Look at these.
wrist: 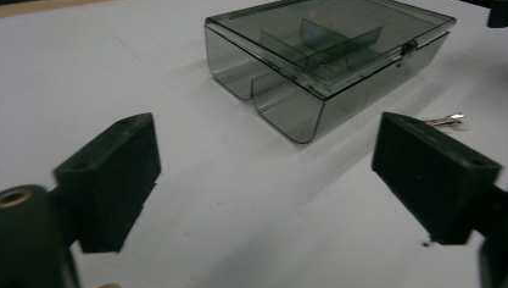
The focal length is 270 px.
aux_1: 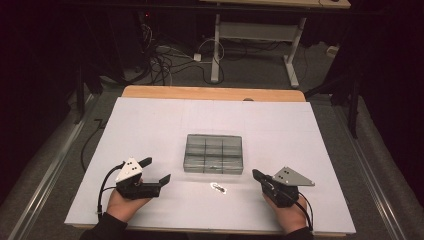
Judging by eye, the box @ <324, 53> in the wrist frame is 23.3 cm from the camera.
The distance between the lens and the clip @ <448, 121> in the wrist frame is 21.1 cm.
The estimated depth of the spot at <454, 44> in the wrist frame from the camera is 33.0 cm.
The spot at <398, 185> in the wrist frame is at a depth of 8.3 cm.
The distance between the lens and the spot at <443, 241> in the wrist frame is 6.9 cm.
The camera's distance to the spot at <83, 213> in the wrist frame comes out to 6.7 cm.
